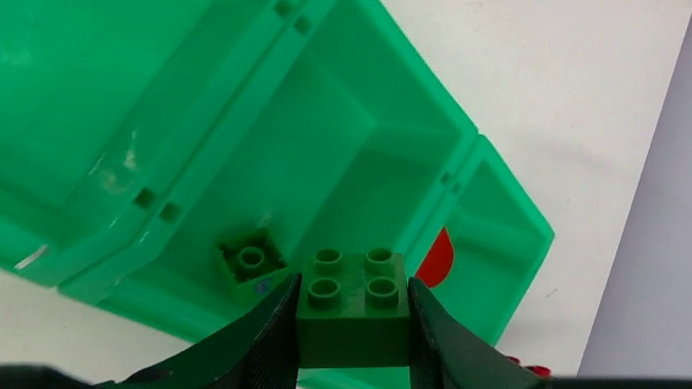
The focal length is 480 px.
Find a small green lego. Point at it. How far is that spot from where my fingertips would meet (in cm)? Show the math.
Where the fingertips would meet: at (355, 284), depth ~ 14.9 cm
Small green lego: at (353, 303), depth ~ 12.7 cm
Ahead = object depth - fingertip depth = 12.7 - 14.9 = -2.2 cm
Right of the fingertips ~ 0.0 cm
Down from the fingertips ~ 0.3 cm
Total distance = sqrt(ahead**2 + right**2 + down**2) = sqrt((-2.2)**2 + 0.0**2 + 0.3**2) = 2.2 cm
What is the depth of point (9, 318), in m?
0.220
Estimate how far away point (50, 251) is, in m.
0.183
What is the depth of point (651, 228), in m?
0.581
